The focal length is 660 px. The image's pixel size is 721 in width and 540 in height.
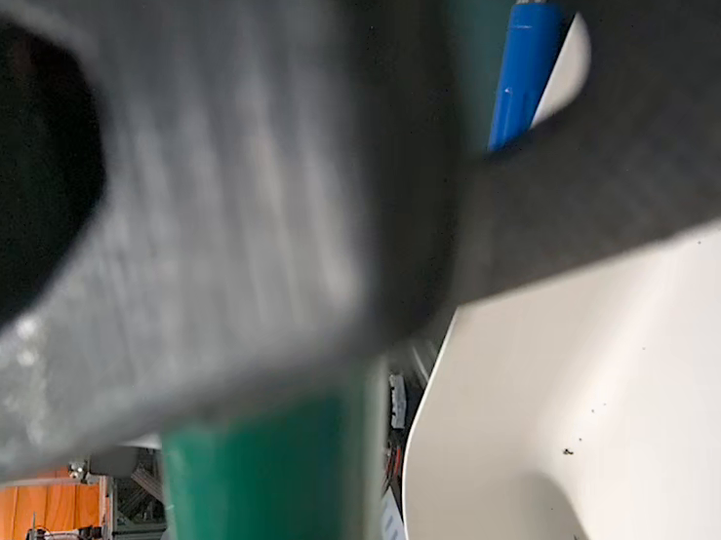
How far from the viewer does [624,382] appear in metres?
0.29

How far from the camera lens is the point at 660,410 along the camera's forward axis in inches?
10.90

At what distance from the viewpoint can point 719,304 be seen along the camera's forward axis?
258 mm

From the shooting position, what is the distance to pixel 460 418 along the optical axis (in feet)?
0.99

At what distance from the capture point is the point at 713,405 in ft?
0.84

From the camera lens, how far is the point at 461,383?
0.29m

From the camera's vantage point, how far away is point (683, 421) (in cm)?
26.8

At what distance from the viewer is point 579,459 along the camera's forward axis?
314mm

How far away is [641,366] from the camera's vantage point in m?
0.29
